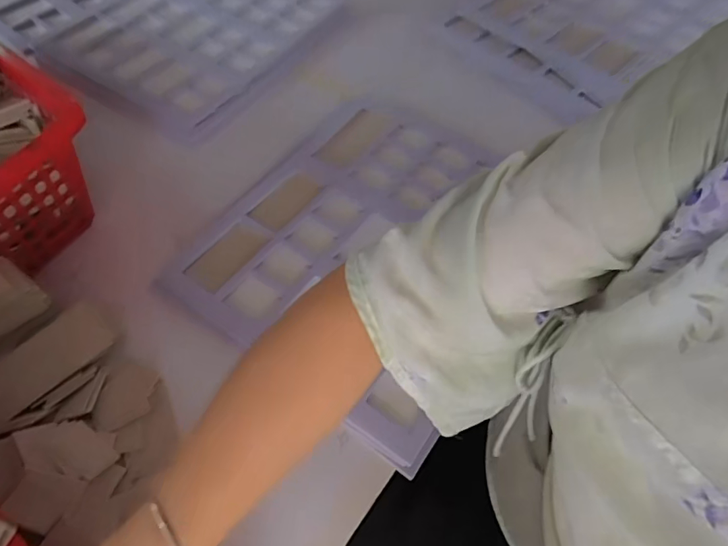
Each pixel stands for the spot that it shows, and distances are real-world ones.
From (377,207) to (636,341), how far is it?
0.420m

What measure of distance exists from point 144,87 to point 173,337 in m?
0.450

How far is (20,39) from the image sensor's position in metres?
0.794

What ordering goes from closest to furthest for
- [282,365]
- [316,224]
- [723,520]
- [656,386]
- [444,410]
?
[723,520], [656,386], [282,365], [444,410], [316,224]

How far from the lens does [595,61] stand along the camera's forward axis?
29.26 inches

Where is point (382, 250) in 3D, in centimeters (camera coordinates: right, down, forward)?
(1.0, -1.3, 27.9)

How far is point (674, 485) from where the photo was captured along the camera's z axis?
0.696ft

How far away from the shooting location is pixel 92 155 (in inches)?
25.04

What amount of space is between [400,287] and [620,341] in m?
0.111

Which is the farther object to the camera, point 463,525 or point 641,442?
point 463,525

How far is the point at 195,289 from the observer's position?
0.524 metres

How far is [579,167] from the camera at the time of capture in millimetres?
230

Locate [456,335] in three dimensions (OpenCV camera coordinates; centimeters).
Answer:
(5.1, 3.5, 27.2)

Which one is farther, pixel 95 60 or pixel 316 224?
pixel 95 60

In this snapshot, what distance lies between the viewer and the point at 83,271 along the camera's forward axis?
563 millimetres

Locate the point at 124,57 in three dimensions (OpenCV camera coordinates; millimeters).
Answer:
(-398, -357, 758)

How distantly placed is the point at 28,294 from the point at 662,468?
1.734ft

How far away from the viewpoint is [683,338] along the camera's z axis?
21.4cm

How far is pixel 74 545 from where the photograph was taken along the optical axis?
392 mm

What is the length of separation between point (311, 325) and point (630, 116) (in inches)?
7.49

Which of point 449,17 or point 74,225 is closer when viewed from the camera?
point 74,225

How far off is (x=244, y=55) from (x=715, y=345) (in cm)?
77.5

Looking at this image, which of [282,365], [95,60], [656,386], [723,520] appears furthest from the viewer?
[95,60]
